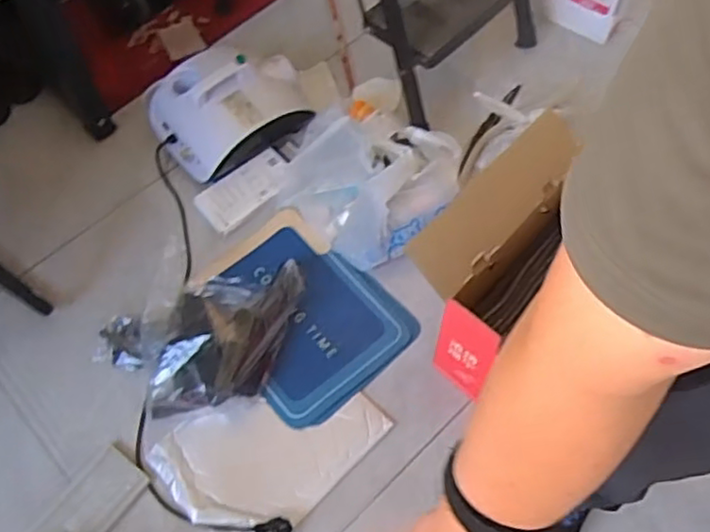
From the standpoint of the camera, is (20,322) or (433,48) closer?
(20,322)

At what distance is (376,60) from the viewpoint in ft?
5.22

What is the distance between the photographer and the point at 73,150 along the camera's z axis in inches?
57.08

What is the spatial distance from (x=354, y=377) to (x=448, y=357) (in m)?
0.18

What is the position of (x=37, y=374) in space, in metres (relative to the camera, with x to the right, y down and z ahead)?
(-0.579, 0.197, 1.199)

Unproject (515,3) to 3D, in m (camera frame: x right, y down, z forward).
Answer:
(0.350, -0.576, 1.440)

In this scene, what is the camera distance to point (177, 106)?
1382 mm

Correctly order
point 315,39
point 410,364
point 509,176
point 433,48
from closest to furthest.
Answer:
point 509,176, point 410,364, point 433,48, point 315,39

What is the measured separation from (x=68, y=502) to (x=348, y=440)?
0.47 meters

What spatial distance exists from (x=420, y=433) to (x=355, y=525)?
0.19 meters

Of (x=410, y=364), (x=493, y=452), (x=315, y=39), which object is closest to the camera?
(x=493, y=452)

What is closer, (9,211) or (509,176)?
(509,176)

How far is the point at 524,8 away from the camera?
1.48 m

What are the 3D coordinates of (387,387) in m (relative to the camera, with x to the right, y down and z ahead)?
(0.058, 0.216, 1.170)

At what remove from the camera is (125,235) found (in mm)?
1316

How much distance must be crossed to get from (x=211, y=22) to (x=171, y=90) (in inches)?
14.53

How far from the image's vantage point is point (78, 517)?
1.07 m

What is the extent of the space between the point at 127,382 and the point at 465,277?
0.63 metres

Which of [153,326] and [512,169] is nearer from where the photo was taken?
[512,169]

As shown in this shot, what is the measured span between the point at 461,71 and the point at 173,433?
3.424ft

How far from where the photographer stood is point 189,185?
1.37 metres

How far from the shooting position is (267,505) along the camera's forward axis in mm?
1091

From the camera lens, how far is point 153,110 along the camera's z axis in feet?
4.62
